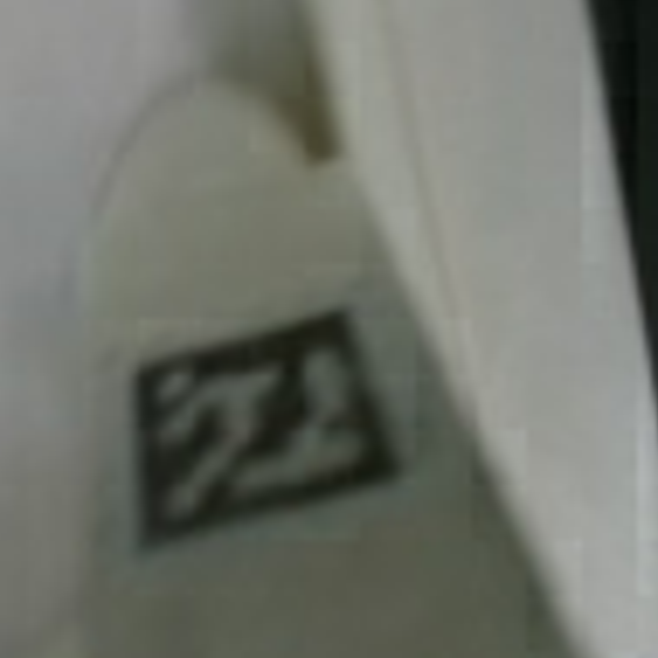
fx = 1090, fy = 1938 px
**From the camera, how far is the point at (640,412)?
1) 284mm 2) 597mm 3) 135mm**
3

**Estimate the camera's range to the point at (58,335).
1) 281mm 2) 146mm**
2

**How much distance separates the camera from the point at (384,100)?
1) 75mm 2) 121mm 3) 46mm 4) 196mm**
2

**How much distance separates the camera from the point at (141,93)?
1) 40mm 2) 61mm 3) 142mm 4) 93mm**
3

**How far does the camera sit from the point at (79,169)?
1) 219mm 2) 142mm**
2

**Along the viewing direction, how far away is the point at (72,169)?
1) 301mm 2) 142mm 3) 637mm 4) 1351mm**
2

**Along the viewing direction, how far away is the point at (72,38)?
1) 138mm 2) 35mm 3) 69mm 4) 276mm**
1

